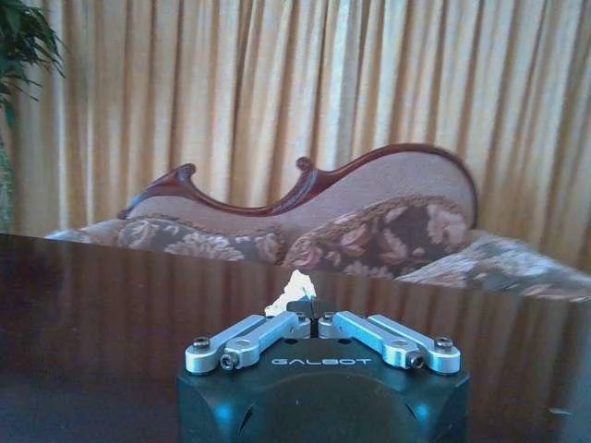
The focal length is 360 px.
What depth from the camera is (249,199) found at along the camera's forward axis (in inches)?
90.88

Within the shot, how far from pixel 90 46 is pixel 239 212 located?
1.528 meters

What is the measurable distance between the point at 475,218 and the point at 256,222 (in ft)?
3.284

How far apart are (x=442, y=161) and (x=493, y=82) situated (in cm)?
83.9

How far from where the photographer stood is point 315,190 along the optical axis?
5.627 feet

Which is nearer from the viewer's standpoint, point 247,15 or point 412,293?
point 412,293

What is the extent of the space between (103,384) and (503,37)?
98.15 inches

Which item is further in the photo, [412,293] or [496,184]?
[496,184]

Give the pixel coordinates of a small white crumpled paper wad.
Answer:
[293, 287]

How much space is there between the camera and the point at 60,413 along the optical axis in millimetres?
222

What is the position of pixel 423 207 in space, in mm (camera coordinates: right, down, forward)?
(511, -64, 1411)

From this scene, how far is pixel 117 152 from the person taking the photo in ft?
7.621

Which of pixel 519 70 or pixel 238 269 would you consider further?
pixel 519 70

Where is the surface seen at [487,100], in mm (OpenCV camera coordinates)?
(1122, -713, 2072)

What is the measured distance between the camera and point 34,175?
2372mm

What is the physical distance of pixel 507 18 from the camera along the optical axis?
200.5 centimetres

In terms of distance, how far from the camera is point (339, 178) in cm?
170.0

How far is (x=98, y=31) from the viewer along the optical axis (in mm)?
2190
